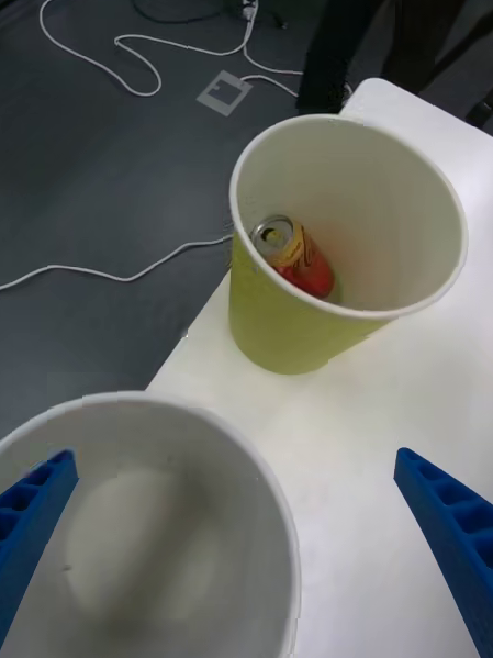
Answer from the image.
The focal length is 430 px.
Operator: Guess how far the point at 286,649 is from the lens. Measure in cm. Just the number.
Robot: 23.1
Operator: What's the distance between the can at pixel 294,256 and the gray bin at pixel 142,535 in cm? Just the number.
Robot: 34.0
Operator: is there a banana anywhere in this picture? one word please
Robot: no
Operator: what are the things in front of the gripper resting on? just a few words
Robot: a white tabletop
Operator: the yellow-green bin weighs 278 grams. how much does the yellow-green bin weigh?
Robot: the yellow-green bin weighs 278 grams.
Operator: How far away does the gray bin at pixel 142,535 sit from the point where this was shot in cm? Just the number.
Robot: 44.1
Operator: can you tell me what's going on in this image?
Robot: a gripper with blue fingers is held over a white table with two open bins, a white one that looks empty and a yellow-green one with a drink can inside.
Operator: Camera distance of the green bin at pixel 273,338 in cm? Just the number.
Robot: 43.4
